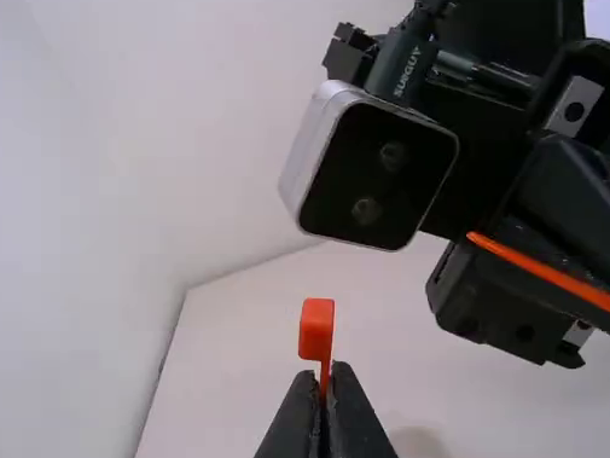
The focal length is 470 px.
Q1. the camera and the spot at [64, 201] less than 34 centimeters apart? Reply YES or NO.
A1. NO

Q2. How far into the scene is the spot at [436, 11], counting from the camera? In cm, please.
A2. From where the picture was taken, the spot at [436, 11] is about 12.6 centimeters away.

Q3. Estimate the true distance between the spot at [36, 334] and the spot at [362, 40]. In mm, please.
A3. The vector from the spot at [36, 334] to the spot at [362, 40] has a length of 593 millimeters.

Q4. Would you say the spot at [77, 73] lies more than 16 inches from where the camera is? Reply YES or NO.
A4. YES

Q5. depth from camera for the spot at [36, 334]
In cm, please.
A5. The estimated depth of the spot at [36, 334] from the camera is 58.9 centimeters.

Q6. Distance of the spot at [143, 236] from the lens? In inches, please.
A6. The z-distance from the camera to the spot at [143, 236] is 37.5 inches.

